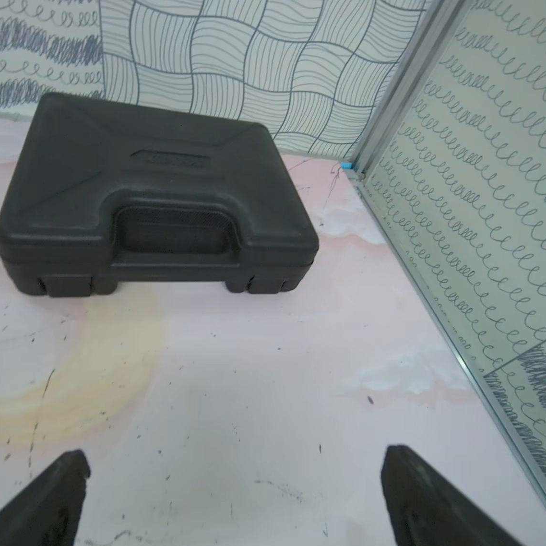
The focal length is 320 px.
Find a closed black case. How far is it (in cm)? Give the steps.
Position in the image: (155, 198)
Edge pixels: (5, 195), (298, 195)
Size in the image = 298 - 5 = 293 px
Real size ≈ 23.3 cm
Depth = focal length × real size / size in the image = 320 × 23.3 / 293 = 25.4 cm
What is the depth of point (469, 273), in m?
0.371
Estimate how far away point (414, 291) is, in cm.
36.2
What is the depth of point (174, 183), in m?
0.271
